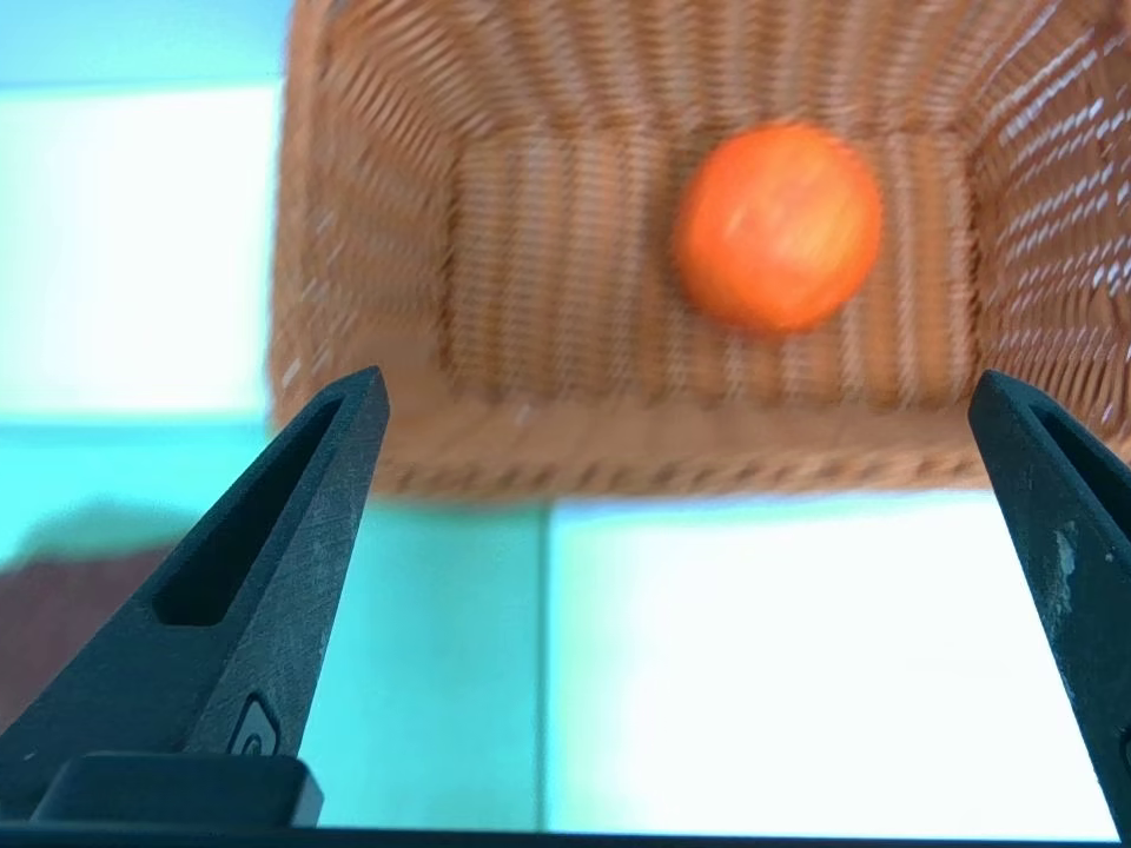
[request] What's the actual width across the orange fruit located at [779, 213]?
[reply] Approx. 76 mm.
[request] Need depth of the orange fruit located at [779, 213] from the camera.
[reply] Approx. 271 mm.
